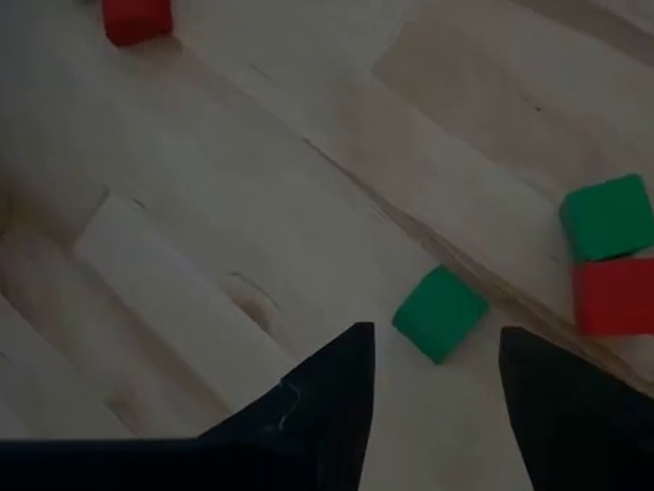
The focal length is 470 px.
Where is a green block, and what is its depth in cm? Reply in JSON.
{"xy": [439, 312], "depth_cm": 21.2}
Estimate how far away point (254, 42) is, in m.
0.265
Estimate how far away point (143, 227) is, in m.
0.268
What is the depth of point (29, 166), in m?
0.288
